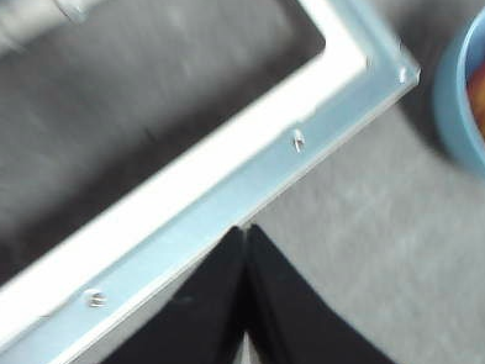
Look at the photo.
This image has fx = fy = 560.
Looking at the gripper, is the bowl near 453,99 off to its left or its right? Right.
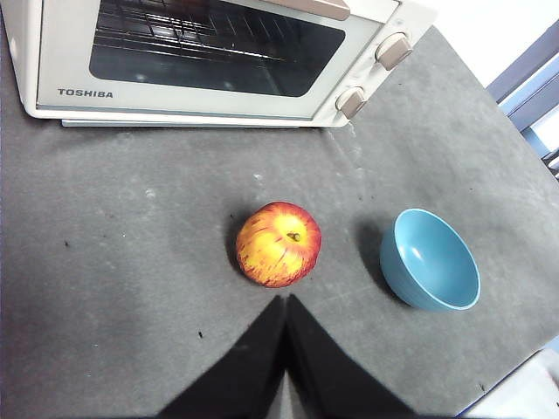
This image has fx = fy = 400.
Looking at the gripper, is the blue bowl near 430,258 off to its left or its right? Right.
